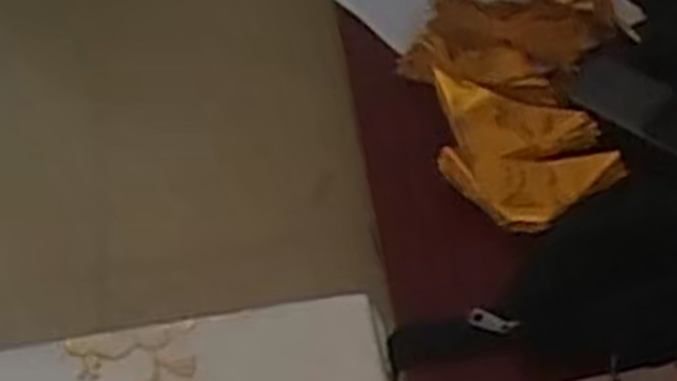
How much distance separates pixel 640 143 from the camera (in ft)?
2.610

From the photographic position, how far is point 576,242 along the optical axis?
76.6 cm

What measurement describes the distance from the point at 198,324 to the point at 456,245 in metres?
0.429

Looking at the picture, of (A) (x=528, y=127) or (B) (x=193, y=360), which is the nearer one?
(B) (x=193, y=360)

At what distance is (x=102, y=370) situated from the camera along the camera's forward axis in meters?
0.481

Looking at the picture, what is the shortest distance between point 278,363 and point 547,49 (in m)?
0.511

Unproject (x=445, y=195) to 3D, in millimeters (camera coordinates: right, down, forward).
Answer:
(90, 4, 913)

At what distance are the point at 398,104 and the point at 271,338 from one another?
0.453 m

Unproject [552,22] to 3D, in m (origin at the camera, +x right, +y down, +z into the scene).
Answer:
(0.179, -0.141, 0.905)

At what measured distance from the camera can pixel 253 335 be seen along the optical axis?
48.4 cm

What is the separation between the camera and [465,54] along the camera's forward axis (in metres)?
0.893

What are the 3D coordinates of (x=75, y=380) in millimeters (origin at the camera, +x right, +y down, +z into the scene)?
(-110, 80, 478)

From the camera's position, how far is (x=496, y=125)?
2.714 feet

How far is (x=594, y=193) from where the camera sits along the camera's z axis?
78.3 centimetres

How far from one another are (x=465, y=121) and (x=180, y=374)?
1.375 feet

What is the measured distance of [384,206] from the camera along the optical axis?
0.890m

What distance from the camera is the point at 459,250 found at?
2.916 ft

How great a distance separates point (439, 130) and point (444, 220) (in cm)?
7.8

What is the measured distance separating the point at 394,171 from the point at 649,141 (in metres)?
0.214
